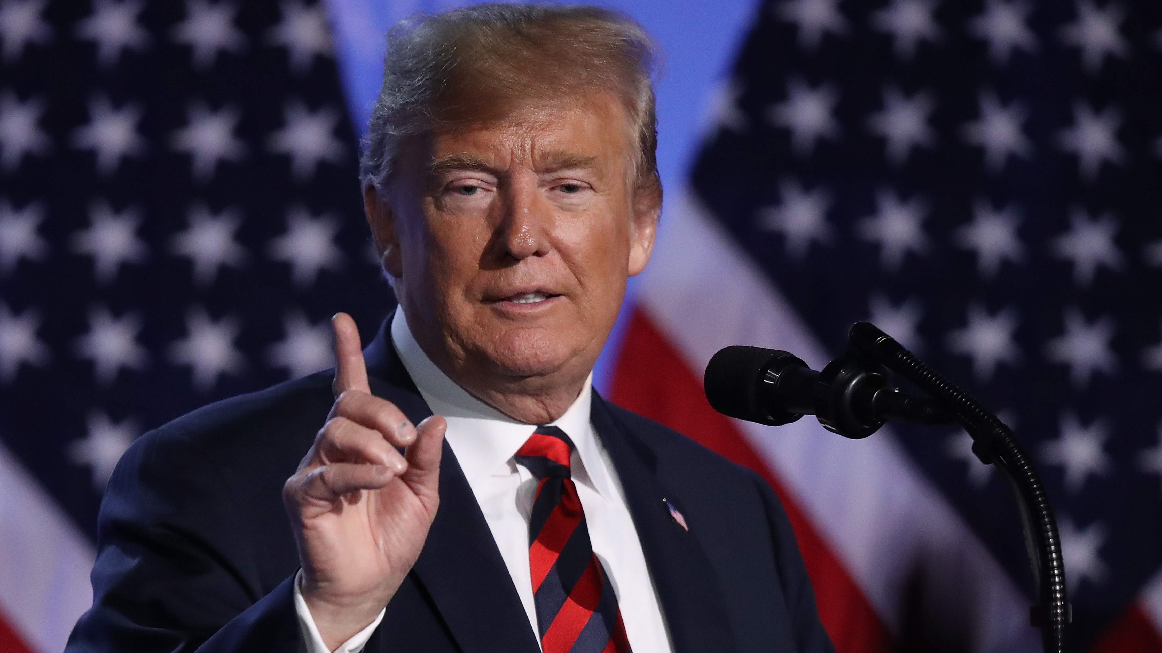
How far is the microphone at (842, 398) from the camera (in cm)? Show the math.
Edges: (704, 378), (952, 416)
Real size parallel to the image plane: about 14.5 cm
Size in pixels = sqrt((952 - 704)^2 + (416 - 378)^2) = 251 px
Focal length: about 7910 px
Distance = focal length * real size / size in pixels = 7910 * 14.5 / 251 = 457.0 cm
